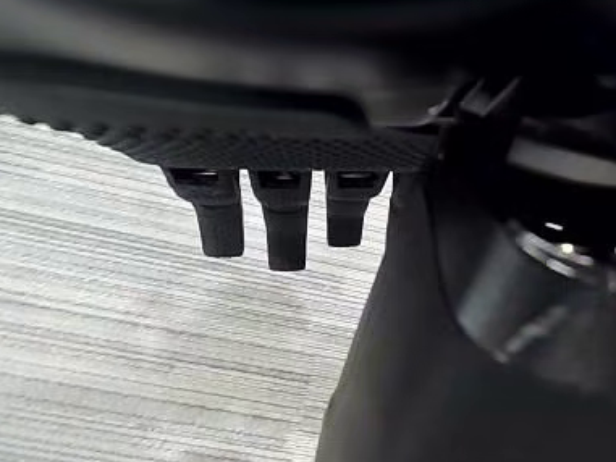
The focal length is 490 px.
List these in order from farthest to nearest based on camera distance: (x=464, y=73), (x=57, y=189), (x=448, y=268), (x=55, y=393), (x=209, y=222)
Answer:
(x=57, y=189) > (x=55, y=393) > (x=209, y=222) > (x=448, y=268) > (x=464, y=73)

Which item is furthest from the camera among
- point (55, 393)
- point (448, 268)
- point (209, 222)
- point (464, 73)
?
point (55, 393)

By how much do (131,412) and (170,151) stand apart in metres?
0.53

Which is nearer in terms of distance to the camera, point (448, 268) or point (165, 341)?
point (448, 268)

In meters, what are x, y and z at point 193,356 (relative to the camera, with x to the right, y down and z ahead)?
(-0.127, 0.140, 0.567)

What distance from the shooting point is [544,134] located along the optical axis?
0.235 feet

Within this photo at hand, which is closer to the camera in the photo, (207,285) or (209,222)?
(209,222)

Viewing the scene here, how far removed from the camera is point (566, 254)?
0.244ft

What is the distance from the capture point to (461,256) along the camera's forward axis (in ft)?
0.28

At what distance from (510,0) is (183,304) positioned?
563 mm

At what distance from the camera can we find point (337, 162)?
0.09 metres

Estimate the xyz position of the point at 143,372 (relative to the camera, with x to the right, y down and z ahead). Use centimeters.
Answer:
(-17.7, 15.3, 55.8)

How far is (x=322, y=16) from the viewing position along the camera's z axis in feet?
0.20

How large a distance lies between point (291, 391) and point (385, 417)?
47.6 cm

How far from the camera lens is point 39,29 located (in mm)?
65

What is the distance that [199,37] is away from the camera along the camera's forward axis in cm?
6.5

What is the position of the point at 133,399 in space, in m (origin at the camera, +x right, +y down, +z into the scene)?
(-0.184, 0.179, 0.548)

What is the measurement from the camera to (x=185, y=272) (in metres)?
0.59

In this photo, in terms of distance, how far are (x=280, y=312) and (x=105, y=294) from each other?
195mm

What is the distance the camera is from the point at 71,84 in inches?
2.80

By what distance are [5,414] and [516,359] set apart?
587 mm

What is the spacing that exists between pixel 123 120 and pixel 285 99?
2.5 cm

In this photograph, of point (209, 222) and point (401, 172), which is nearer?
point (401, 172)
